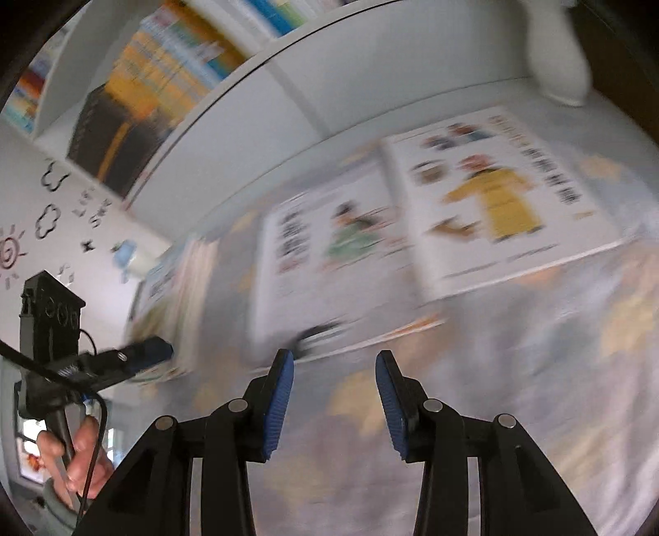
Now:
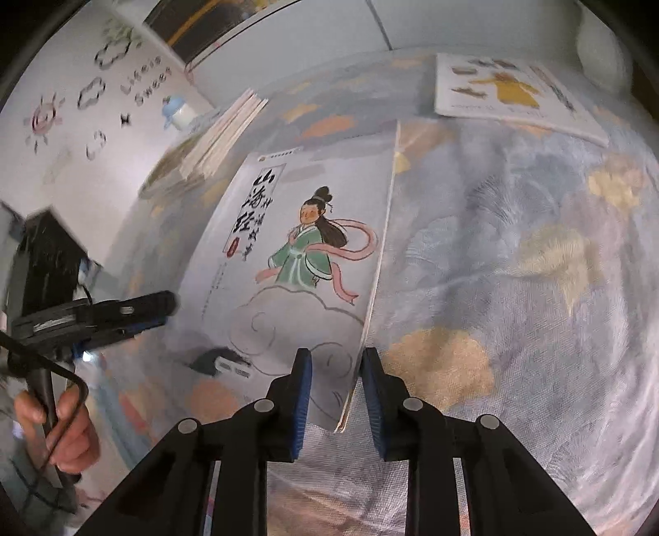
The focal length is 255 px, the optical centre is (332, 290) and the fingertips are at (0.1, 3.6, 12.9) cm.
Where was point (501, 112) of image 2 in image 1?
[503, 267]
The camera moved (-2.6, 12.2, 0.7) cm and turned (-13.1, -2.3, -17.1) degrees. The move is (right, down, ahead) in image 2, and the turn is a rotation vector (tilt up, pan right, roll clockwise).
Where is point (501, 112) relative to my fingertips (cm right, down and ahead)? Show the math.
Same point in image 1: (503, 267)
Lens distortion: too large to triangulate
Estimated depth ~ 13.5 cm
Right of the camera ~ 13.9 cm
Down from the camera ~ -14.6 cm
From the fingertips = (right, down, depth) - fingertips = (13.9, -14.6, 13.5) - (0.1, 3.6, 12.9) = (13.8, -18.2, 0.6) cm
Would the fingertips close on that exact spot? no
